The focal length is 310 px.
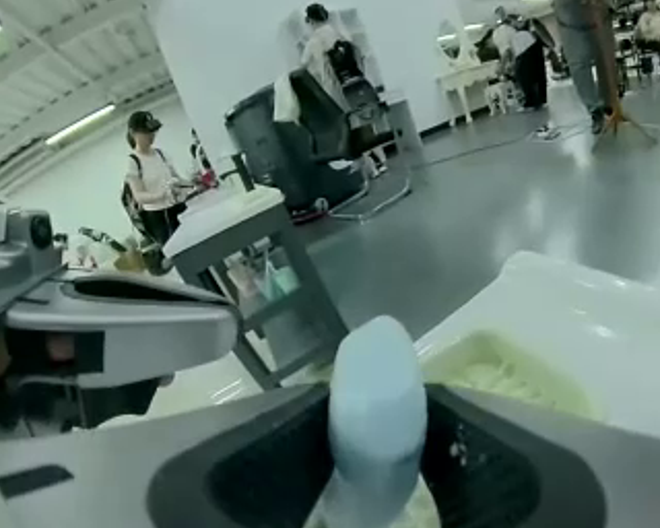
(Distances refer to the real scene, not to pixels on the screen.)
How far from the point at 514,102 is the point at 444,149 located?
1782mm

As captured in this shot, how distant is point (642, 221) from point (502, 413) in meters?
1.46

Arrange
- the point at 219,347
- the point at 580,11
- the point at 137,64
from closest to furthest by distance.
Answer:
the point at 219,347
the point at 580,11
the point at 137,64

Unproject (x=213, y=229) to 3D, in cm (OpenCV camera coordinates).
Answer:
(-37.2, -10.3, 97.8)

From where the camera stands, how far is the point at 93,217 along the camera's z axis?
4296 millimetres

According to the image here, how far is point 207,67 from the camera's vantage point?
8.239ft

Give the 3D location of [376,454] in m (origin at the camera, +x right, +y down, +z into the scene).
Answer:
(0.013, 0.058, 0.088)

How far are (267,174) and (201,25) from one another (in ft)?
5.36

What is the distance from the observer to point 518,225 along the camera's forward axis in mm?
1294

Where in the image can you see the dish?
(512, 372)

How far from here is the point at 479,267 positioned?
119.9 cm

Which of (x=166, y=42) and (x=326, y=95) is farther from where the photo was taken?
(x=166, y=42)

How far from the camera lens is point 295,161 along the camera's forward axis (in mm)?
2350

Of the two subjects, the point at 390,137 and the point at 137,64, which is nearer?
the point at 390,137

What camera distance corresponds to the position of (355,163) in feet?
8.48

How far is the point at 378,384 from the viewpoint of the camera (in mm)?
91

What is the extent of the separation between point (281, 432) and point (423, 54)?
4.80 metres

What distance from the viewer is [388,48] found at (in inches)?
132.50
